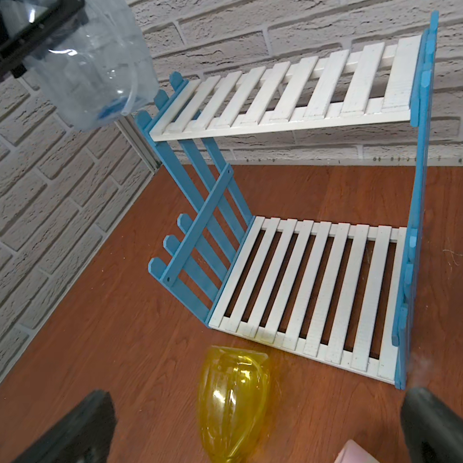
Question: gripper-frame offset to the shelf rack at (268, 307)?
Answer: 9 mm right; 222 mm down; 318 mm forward

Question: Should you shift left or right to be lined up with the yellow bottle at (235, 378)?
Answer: left

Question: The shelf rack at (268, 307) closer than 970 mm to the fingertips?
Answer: yes

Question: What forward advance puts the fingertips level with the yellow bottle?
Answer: approximately 188 mm

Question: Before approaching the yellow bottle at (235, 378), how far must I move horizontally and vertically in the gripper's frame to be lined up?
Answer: 32 mm left; 217 mm down

